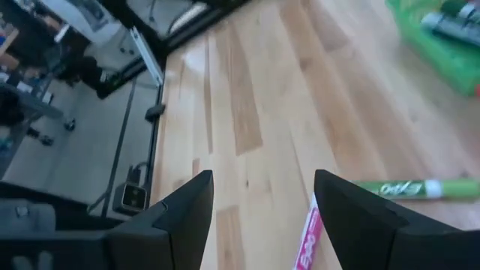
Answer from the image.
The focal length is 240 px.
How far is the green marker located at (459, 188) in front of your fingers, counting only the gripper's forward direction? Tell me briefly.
3.3 in ahead.

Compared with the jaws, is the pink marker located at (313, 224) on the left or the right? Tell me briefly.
Right.

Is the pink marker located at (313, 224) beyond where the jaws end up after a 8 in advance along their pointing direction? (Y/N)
N

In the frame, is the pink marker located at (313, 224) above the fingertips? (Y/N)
N.

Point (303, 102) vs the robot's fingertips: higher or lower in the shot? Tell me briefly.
Point (303, 102) is higher in the shot.

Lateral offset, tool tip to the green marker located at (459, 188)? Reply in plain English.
For the green marker located at (459, 188): 7.0 in to the right.

